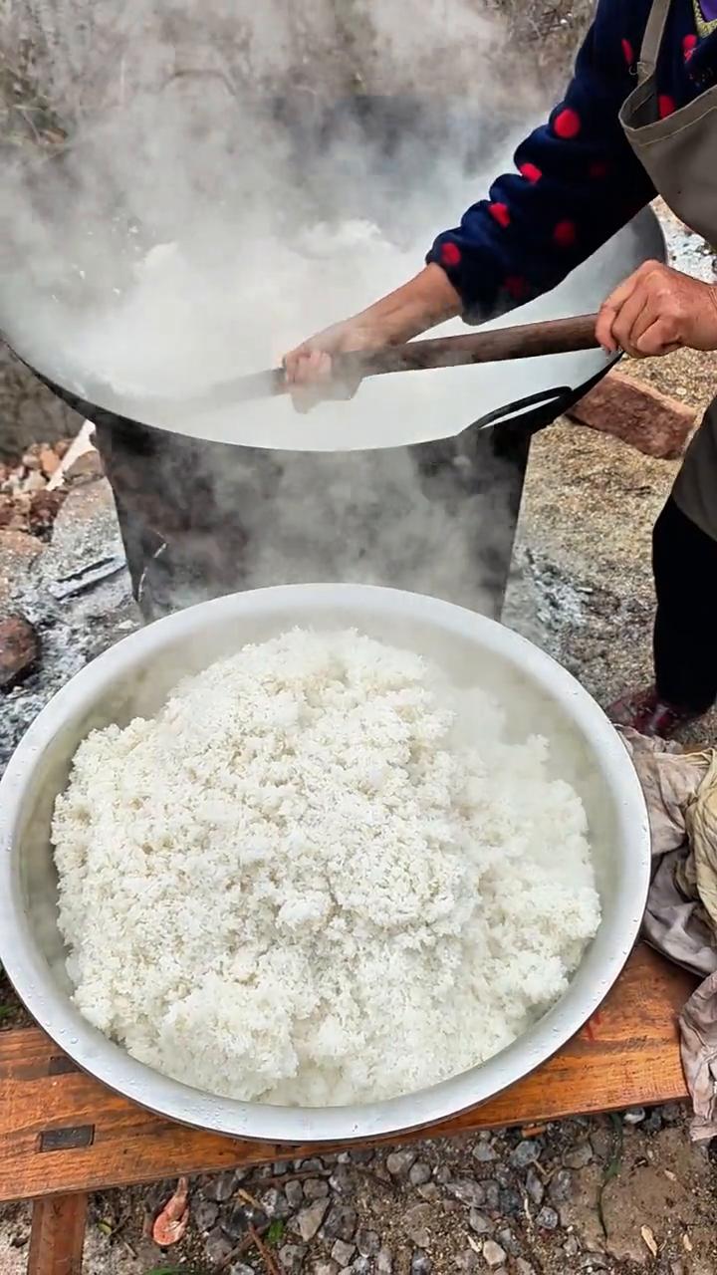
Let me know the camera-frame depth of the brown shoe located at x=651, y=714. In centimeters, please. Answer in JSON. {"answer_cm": 179}
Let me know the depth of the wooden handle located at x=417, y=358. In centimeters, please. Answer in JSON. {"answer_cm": 134}
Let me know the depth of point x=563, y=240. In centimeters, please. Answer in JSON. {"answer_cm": 142}
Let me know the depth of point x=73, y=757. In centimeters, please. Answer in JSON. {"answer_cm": 121}
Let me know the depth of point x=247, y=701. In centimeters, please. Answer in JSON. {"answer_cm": 117}
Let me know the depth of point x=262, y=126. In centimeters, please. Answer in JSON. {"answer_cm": 200}
